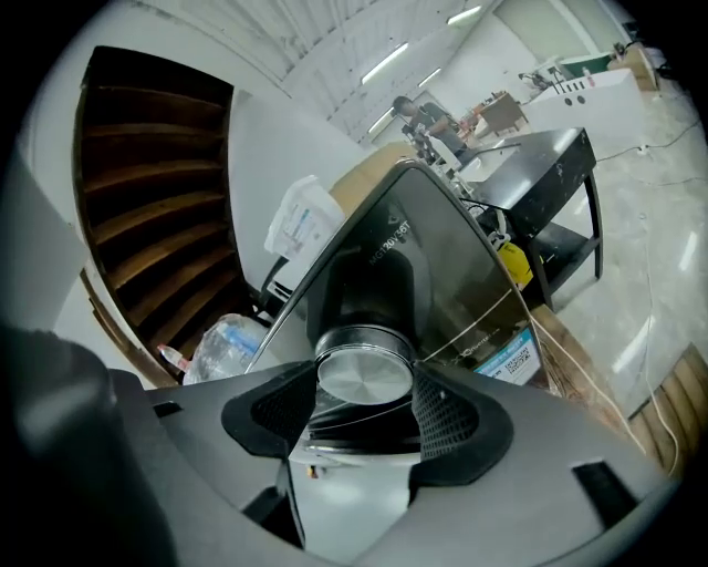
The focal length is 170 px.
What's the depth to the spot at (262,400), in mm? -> That's 48 mm.
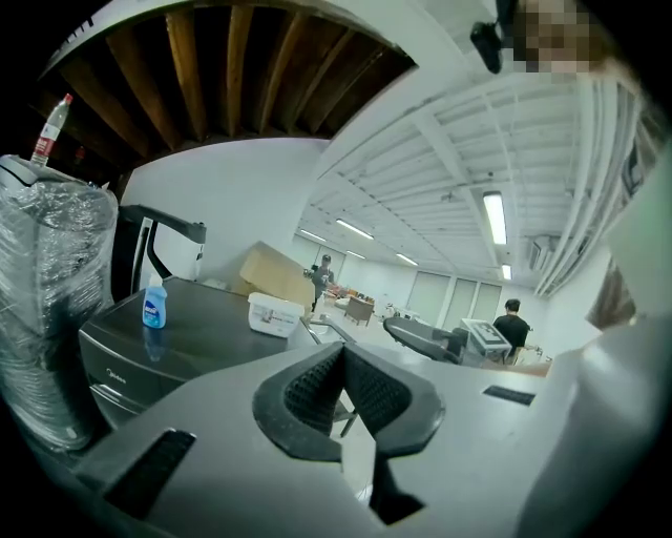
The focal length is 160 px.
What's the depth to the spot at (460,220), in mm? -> That's 2295 mm.
